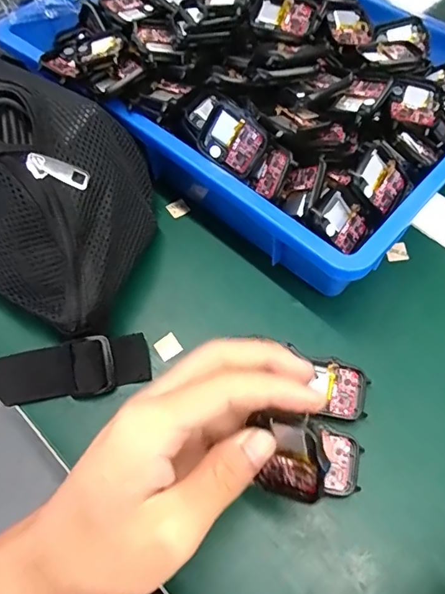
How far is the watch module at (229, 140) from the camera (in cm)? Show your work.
Opposite edges: (206, 121), (261, 158)
Physical span ≈ 4.4 cm
Span in the image = √((261 − 206)² + (158 − 121)²) = 66 px
Focal length ≈ 470 px
Depth = focal length × physical span ÷ span in the image = 470 × 4.4 ÷ 66 = 31.3 cm
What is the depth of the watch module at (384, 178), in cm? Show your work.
Opposite edges: (361, 158), (402, 196)
Physical span ≈ 3.7 cm
Span in the image = √((402 − 361)² + (196 − 158)²) = 56 px
Depth = focal length × physical span ÷ span in the image = 470 × 3.7 ÷ 56 = 31.1 cm
